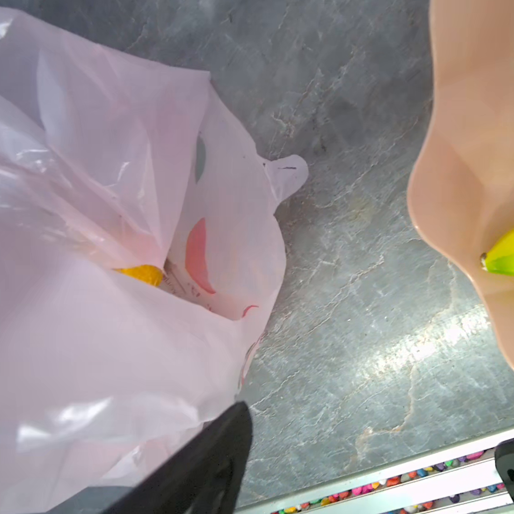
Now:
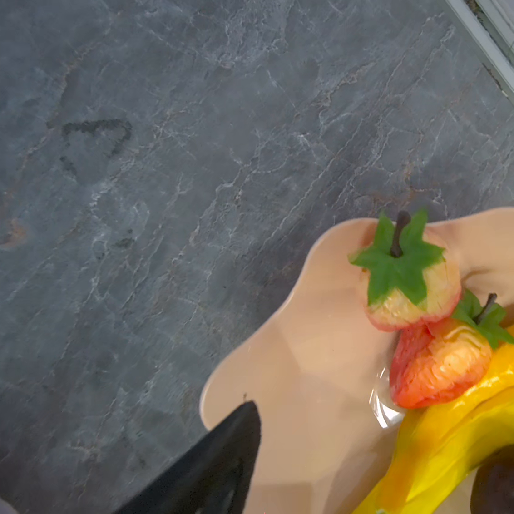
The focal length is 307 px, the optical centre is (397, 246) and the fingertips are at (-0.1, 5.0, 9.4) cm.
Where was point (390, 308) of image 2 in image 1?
out of view
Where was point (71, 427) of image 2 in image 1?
[276, 99]
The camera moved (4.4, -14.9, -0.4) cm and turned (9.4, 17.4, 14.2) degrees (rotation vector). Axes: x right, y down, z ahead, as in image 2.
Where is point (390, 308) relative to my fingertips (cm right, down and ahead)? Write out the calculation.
In image 1: out of view, so can't triangulate
Depth by eye ≈ 13.1 cm
Right of the camera = (x - centre x) · depth / focal length = (390 - 397) · 13.1 / 307 = -0.3 cm
Down from the camera = (y - centre y) · depth / focal length = (308 - 246) · 13.1 / 307 = 2.6 cm
Offset = (right, down, depth) - fingertips = (-0.3, 2.6, 13.1) - (-0.1, 5.0, 9.4) = (-0.2, -2.4, 3.7) cm
Between the fingers? no
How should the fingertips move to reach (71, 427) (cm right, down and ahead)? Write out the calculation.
In image 1: (276, 99)
Lens distortion: small, but non-square pixels can throw off triangulation
Depth by eye ≈ 20.6 cm
Right of the camera ≈ -21.9 cm
Down from the camera ≈ 11.4 cm
Offset = (right, down, depth) - fingertips = (-21.9, 11.4, 20.6) - (-0.1, 5.0, 9.4) = (-21.8, 6.4, 11.2) cm
Between the fingers? no
